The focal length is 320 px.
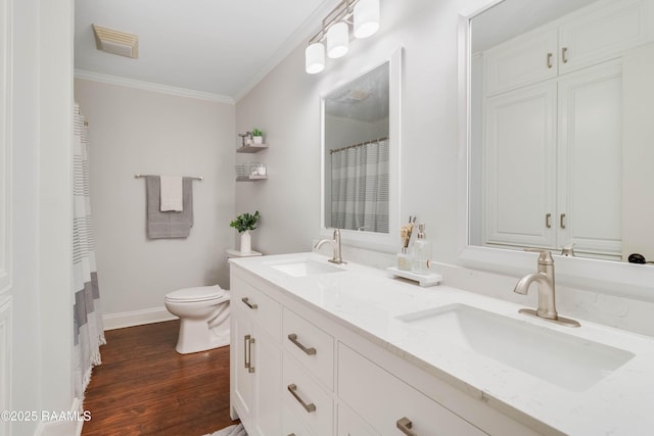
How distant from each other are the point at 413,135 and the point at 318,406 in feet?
3.65

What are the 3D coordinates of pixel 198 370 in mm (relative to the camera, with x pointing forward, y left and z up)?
(2307, 920, -1092)

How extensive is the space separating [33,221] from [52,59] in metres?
0.79

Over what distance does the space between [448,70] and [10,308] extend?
1.90m

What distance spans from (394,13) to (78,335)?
252 centimetres

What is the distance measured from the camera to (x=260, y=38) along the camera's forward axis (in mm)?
2395

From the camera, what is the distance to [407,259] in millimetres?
1298

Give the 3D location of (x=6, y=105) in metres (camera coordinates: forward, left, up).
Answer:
(1.13, 1.13, 0.40)

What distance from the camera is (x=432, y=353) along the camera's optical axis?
0.63 meters

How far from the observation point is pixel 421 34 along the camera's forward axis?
4.50 ft

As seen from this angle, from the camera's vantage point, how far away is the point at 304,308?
3.40ft

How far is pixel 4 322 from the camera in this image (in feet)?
3.75

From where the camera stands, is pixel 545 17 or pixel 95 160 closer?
pixel 545 17

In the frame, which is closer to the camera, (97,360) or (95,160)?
(97,360)

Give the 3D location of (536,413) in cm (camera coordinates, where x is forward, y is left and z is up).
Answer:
(45, -30, -27)

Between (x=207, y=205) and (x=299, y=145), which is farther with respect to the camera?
(x=207, y=205)

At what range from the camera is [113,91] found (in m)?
3.12

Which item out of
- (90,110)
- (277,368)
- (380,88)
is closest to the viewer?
(277,368)

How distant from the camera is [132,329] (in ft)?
10.2

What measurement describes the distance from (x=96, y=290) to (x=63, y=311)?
0.95 metres

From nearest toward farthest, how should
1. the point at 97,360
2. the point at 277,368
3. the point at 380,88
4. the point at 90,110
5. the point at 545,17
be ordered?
the point at 545,17 < the point at 277,368 < the point at 380,88 < the point at 97,360 < the point at 90,110

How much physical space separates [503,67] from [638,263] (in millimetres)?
708

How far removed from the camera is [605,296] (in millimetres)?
828
